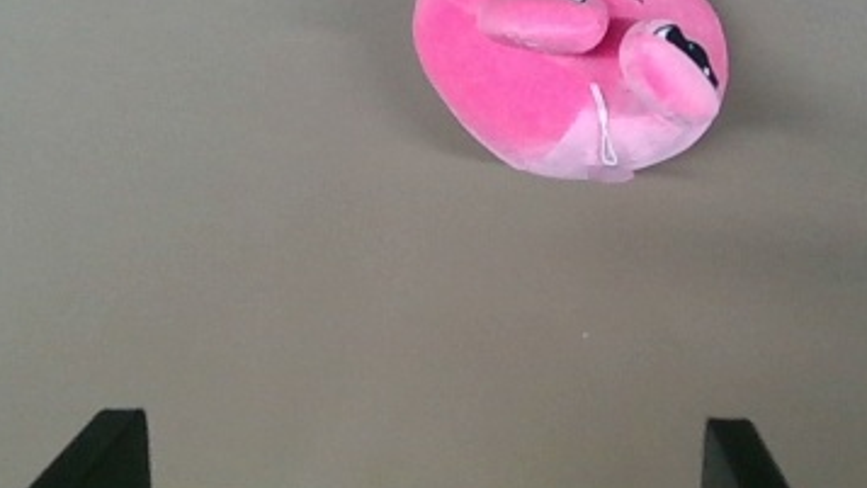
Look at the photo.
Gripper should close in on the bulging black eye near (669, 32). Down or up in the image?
up

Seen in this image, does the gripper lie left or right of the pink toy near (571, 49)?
left

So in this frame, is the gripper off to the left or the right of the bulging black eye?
left

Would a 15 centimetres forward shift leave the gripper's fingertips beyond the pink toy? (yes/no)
no

